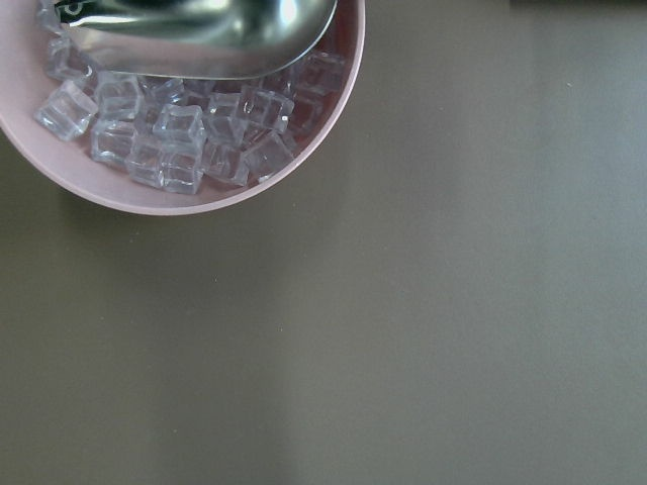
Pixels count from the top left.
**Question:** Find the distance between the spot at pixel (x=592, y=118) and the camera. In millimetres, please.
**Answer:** The spot at pixel (x=592, y=118) lies at roughly 331 millimetres from the camera.

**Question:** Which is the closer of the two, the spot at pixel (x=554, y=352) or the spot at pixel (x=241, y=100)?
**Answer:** Of the spot at pixel (x=554, y=352) and the spot at pixel (x=241, y=100), the one in front from the camera's view is the spot at pixel (x=241, y=100).

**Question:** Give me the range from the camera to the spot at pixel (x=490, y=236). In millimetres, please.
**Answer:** The distance from the camera to the spot at pixel (x=490, y=236) is 329 millimetres.

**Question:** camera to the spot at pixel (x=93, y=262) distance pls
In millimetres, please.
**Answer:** Looking through the camera, the spot at pixel (x=93, y=262) is about 328 millimetres away.

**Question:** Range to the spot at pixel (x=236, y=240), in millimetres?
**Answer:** The estimated depth of the spot at pixel (x=236, y=240) from the camera is 328 millimetres.

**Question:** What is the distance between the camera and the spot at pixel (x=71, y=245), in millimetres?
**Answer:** The depth of the spot at pixel (x=71, y=245) is 328 millimetres.

